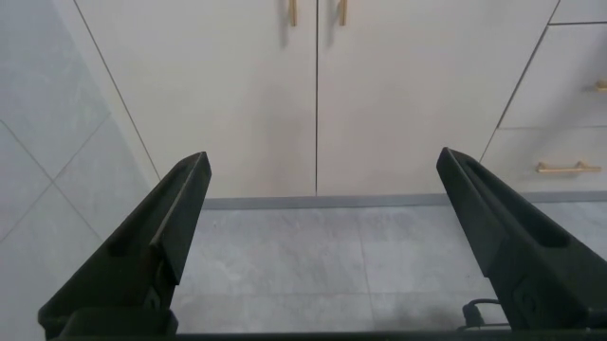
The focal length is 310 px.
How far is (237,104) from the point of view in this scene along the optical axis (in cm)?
64.6

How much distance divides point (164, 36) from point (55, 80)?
0.190 m

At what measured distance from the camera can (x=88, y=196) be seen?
568 millimetres

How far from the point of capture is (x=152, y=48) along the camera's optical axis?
55.8cm

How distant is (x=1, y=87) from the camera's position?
41.1cm

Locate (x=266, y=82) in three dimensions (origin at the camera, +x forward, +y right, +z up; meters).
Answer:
(0.613, -0.074, 0.183)

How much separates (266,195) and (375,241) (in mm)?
337

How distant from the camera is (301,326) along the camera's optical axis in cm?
73.3

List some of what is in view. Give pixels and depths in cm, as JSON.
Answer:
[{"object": "grey floor", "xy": [284, 275], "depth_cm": 82.1}]

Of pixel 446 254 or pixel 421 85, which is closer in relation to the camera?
pixel 421 85

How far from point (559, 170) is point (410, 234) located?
0.414 metres

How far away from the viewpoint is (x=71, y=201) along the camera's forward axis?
0.525 m

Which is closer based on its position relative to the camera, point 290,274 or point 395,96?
point 395,96

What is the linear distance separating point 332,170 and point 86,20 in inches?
22.81

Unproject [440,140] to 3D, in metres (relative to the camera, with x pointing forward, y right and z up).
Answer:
(0.730, 0.325, 0.081)

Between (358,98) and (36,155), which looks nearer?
(36,155)

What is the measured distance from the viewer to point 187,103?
640 mm

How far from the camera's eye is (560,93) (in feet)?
2.140
